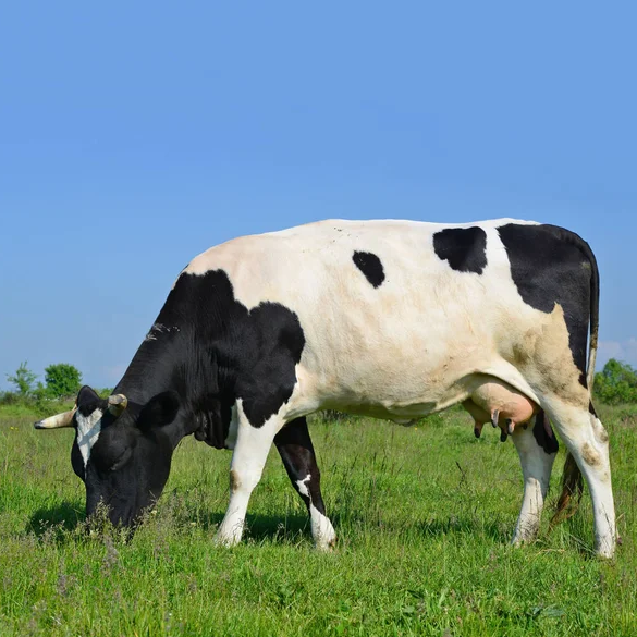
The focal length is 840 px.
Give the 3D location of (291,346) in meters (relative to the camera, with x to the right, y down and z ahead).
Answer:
(-0.22, 0.23, 6.88)

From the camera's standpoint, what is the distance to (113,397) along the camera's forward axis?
658 cm

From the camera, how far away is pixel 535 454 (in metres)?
7.76

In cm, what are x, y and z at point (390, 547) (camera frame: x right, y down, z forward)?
(54, 173, 639)

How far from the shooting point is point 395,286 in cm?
693

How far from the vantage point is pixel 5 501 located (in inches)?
337

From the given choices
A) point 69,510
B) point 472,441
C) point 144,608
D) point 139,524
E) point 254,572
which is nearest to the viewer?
point 144,608

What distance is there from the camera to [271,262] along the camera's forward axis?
7.11 meters

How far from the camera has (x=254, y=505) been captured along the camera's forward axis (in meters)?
8.74

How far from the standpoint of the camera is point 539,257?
727 centimetres

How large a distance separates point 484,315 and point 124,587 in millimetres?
3601

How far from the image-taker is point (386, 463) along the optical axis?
10.8 metres

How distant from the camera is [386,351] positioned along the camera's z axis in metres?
6.83

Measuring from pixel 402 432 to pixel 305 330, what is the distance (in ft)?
25.1

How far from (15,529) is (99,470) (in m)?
1.30

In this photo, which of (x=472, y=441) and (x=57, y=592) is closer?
(x=57, y=592)

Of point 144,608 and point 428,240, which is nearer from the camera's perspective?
point 144,608

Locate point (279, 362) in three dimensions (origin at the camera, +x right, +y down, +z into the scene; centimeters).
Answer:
(-32, 35, 683)

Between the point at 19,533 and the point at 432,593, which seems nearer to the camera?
the point at 432,593

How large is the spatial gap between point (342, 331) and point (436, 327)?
30.2 inches

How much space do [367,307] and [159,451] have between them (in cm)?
207

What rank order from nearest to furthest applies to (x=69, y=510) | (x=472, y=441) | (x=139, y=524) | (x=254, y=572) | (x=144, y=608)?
1. (x=144, y=608)
2. (x=254, y=572)
3. (x=139, y=524)
4. (x=69, y=510)
5. (x=472, y=441)

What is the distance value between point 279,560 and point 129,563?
1.05m
